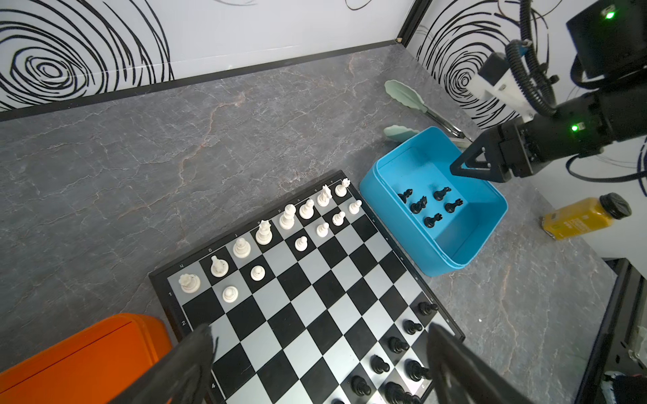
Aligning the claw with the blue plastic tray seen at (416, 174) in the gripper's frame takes 18.4 cm right and 5.5 cm down.
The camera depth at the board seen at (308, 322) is 26.0 cm.
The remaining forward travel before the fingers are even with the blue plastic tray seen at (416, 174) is 34.3 cm.
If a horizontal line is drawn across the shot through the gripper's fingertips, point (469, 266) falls above it.
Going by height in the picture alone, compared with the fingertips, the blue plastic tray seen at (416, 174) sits higher.
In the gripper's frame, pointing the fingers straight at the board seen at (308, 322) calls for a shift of 1.3 cm left and 14.1 cm down.
